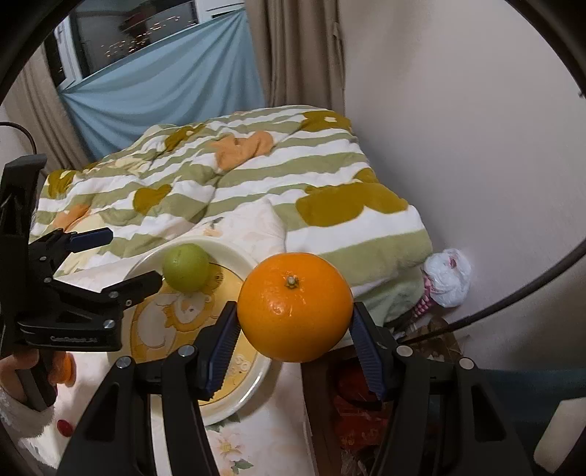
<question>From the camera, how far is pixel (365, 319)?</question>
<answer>9.4 centimeters</answer>
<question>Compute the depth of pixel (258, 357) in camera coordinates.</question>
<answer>18.3 centimeters</answer>
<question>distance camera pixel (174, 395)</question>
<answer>5.0 centimeters</answer>
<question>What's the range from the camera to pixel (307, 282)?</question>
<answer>9.8 centimeters</answer>
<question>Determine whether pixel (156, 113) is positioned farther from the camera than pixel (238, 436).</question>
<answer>yes</answer>
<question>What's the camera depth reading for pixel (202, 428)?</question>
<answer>4.3 centimeters</answer>
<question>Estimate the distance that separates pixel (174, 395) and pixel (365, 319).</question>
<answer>8.2 centimeters</answer>
